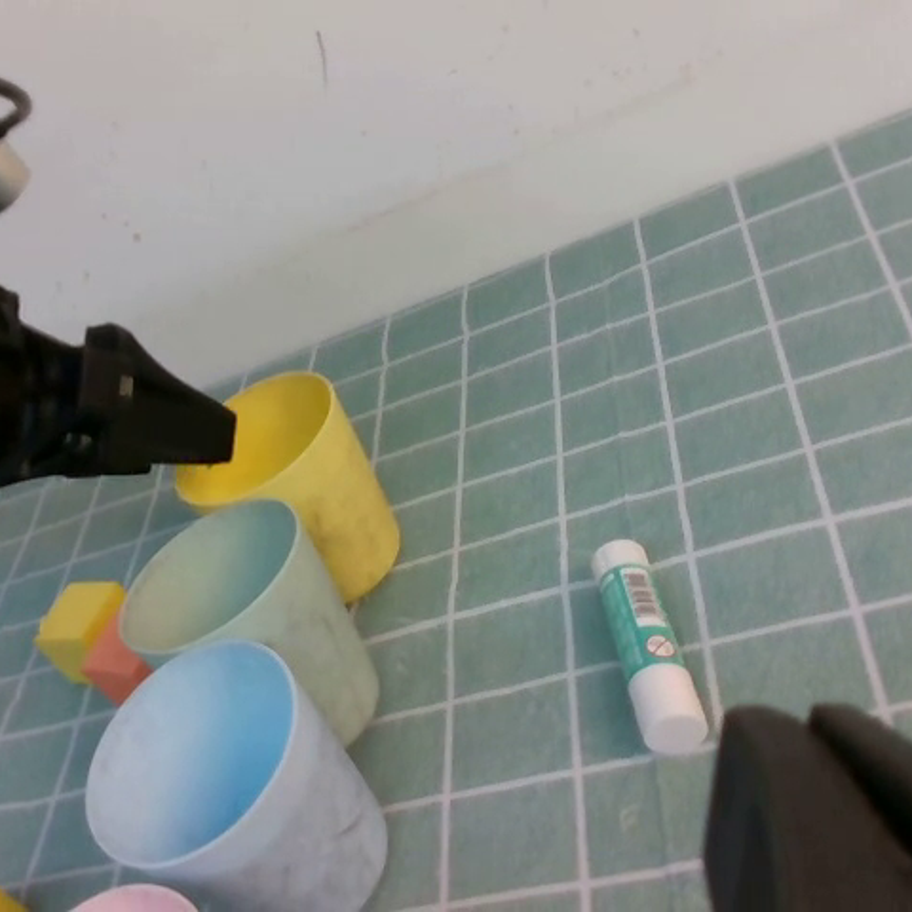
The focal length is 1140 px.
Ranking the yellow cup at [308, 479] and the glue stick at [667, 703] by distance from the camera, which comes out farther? yellow cup
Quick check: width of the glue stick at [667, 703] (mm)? 20
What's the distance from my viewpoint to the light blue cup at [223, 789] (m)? 0.397
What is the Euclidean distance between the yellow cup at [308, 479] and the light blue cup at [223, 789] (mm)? 125
